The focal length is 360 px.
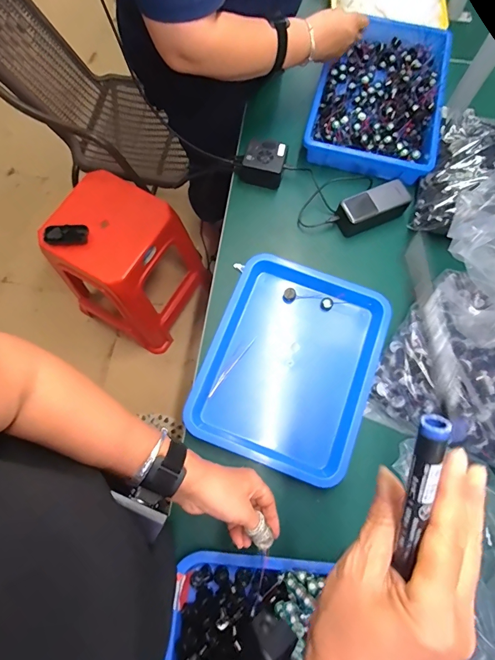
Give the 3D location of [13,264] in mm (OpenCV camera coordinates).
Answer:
(-972, -270, 1496)

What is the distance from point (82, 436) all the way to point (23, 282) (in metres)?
1.403

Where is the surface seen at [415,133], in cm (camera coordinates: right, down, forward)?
(33.5, -39.1, 71.7)

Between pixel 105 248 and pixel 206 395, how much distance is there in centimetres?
60.3

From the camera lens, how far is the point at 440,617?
0.178 m

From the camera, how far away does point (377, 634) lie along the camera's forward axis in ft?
0.610

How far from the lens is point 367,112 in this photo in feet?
2.411

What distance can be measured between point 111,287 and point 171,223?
0.245 meters

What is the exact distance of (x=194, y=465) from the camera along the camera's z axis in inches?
15.02

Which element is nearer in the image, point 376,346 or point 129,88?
point 376,346

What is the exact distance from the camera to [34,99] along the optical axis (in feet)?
3.519

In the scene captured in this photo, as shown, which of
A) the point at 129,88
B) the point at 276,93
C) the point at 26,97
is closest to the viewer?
the point at 276,93

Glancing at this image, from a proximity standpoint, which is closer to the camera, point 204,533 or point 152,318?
point 204,533

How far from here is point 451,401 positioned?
0.238 meters

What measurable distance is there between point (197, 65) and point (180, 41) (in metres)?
0.054

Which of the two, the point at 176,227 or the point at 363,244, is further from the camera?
the point at 176,227

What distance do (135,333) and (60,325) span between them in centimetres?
36.8

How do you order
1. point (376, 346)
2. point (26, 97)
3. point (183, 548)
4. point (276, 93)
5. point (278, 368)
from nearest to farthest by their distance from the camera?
point (183, 548), point (376, 346), point (278, 368), point (276, 93), point (26, 97)

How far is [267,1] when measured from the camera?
630 mm

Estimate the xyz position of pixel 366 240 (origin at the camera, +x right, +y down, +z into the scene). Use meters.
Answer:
(0.226, -0.170, 0.684)

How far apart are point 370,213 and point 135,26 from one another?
0.584 metres

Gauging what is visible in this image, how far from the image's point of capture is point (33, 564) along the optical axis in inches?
7.91

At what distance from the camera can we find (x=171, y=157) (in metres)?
1.192
